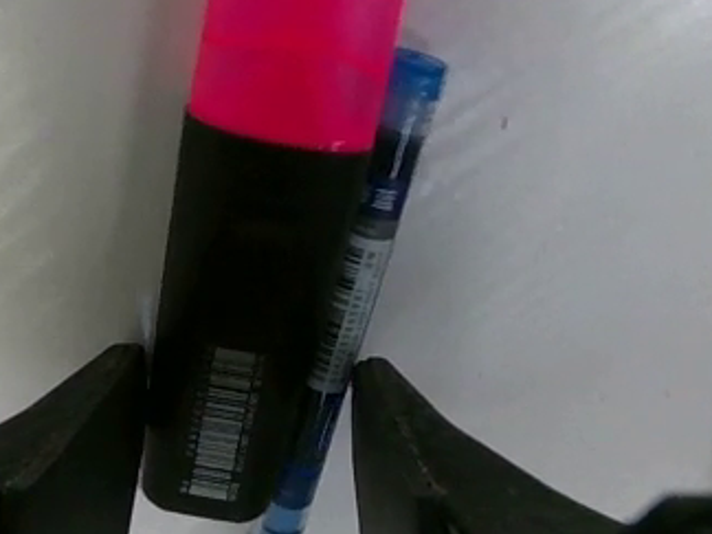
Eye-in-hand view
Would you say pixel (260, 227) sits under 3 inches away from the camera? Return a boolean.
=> false
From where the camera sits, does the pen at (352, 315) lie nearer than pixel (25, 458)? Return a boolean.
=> false
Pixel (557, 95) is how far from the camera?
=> 5.5 inches from the camera.
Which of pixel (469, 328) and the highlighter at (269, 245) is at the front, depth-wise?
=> I'd say the highlighter at (269, 245).
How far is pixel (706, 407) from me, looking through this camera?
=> About 7.1 inches from the camera.
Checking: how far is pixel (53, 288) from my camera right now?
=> The depth is 5.4 inches.
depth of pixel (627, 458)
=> That's 7.2 inches.
